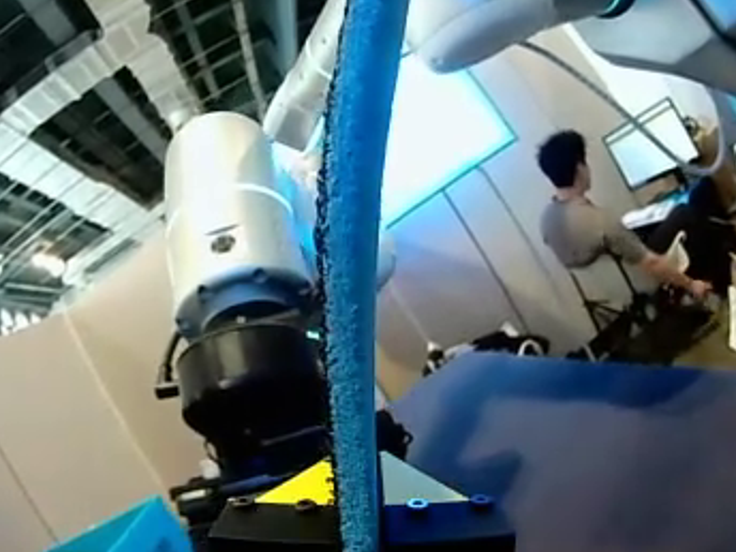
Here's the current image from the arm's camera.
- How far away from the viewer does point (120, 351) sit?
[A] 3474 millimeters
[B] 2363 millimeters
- B
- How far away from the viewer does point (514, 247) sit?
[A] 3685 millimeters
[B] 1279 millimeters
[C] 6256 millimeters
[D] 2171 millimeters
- D
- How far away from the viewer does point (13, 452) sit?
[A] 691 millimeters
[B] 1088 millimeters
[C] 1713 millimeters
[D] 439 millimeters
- C
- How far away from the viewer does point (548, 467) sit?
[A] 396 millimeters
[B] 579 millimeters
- A
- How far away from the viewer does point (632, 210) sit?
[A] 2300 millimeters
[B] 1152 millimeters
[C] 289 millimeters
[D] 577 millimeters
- A
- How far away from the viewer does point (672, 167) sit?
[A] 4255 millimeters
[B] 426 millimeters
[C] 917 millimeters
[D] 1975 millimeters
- D
